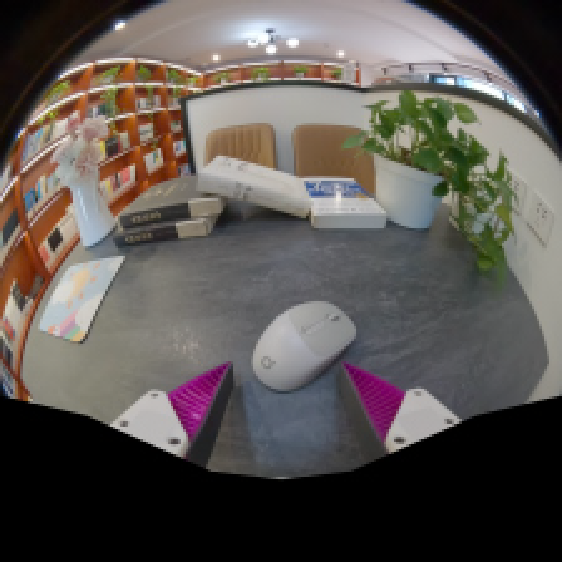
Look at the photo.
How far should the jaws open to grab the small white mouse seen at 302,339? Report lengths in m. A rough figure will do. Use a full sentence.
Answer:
The estimated width of the small white mouse seen at 302,339 is 0.06 m.
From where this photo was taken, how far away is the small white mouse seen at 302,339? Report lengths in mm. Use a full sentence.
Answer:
Looking through the camera, the small white mouse seen at 302,339 is about 180 mm away.
